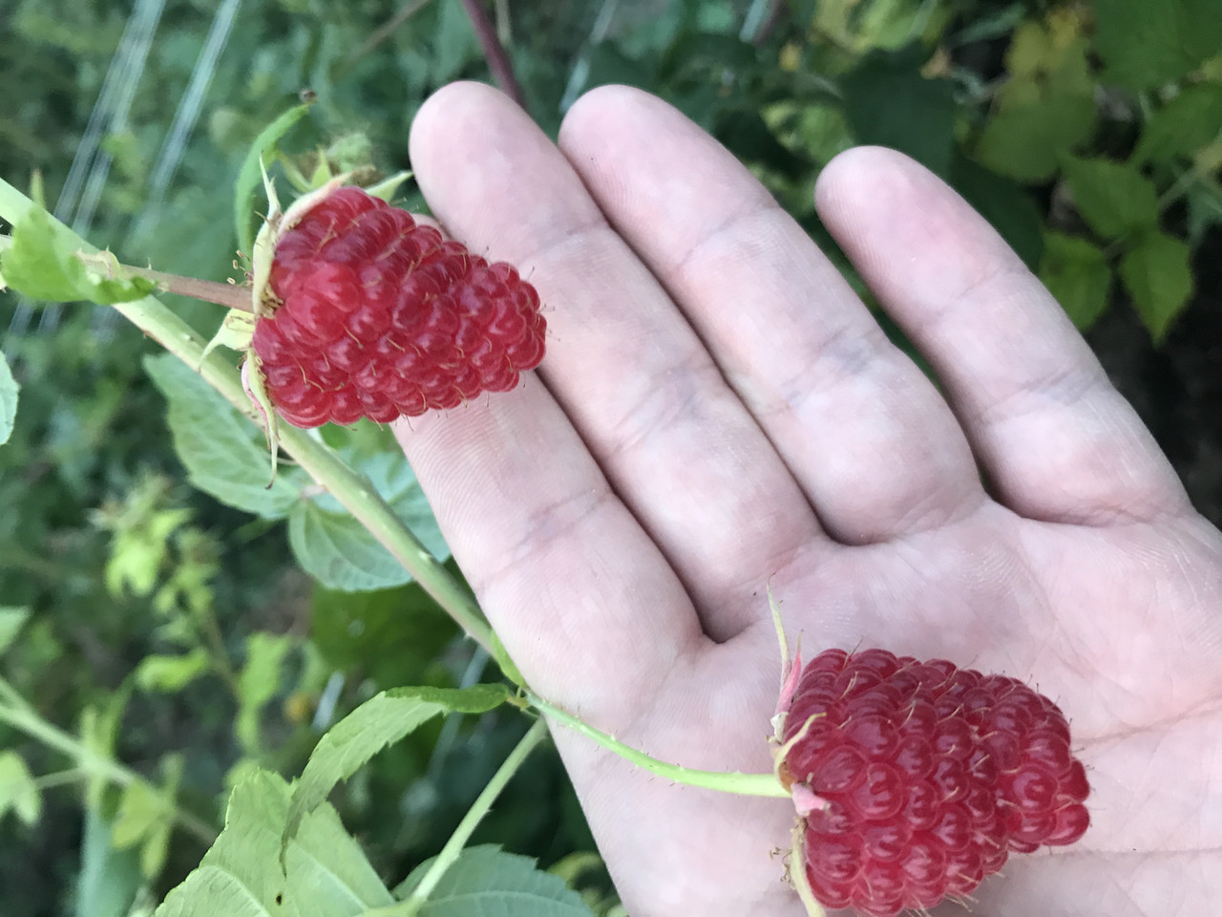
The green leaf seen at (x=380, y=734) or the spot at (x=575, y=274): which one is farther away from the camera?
spot at (x=575, y=274)
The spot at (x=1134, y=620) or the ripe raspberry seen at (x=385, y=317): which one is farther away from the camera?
spot at (x=1134, y=620)
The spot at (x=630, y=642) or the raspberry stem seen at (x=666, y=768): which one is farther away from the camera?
spot at (x=630, y=642)
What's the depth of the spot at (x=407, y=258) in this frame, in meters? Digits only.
0.140
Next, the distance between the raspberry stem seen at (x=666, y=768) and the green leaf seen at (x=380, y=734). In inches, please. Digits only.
1.4
